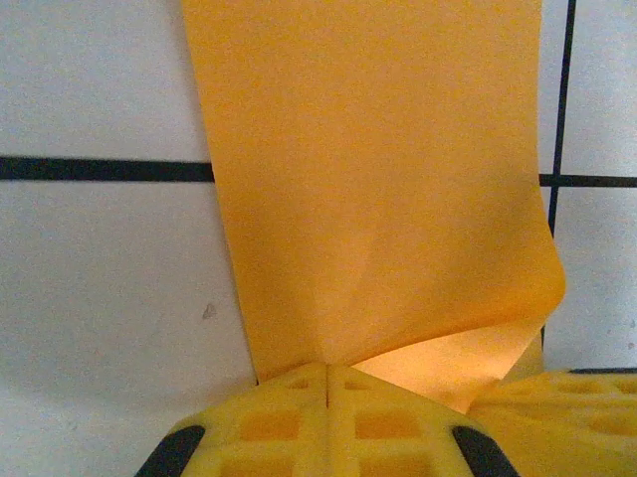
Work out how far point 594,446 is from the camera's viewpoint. 0.076 m.
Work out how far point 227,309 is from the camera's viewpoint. 0.083 m.
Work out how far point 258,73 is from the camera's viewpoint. 0.079 m.
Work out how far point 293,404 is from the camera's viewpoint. 0.071 m.
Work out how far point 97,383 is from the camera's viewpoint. 0.073 m.
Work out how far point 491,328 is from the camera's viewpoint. 0.119 m.
